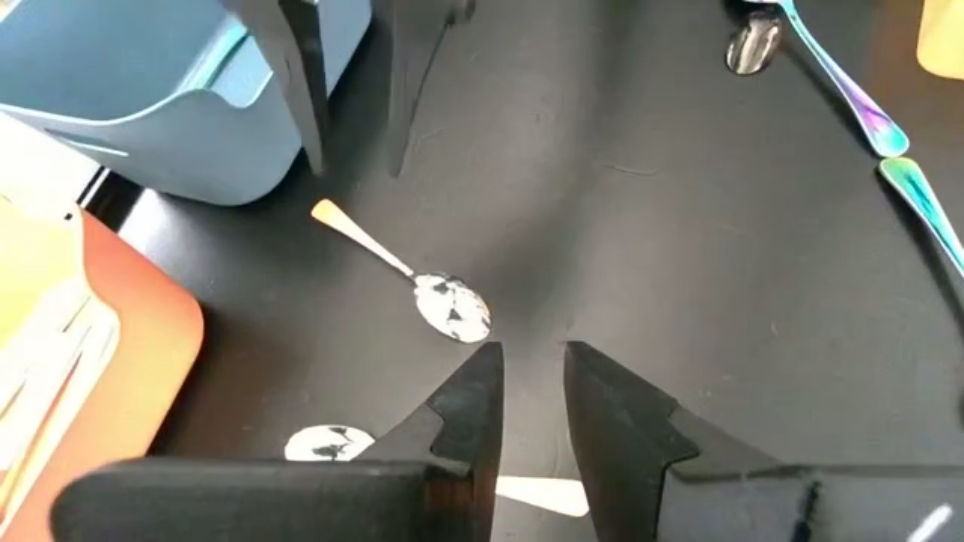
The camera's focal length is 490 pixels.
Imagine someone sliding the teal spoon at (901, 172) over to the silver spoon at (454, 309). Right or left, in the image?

Left.

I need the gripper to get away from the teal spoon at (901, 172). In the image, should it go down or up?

Down.

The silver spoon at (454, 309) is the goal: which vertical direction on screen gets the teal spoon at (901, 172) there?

Down.

